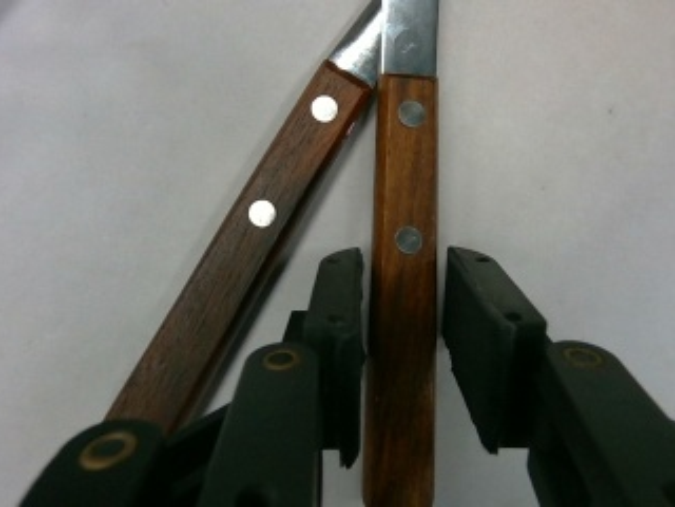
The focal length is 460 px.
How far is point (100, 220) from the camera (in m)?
0.11
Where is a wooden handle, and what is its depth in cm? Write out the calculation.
Position in the image: (188, 349)
Edges: (215, 238), (269, 271)
Size in pixels = √((269 − 215)² + (271 − 238)²) = 63 px
Actual size ≈ 1.4 cm
Distance = focal length × actual size ÷ size in pixels = 460 × 1.4 ÷ 63 = 10.2 cm
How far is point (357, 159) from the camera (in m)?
0.11
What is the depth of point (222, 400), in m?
0.10
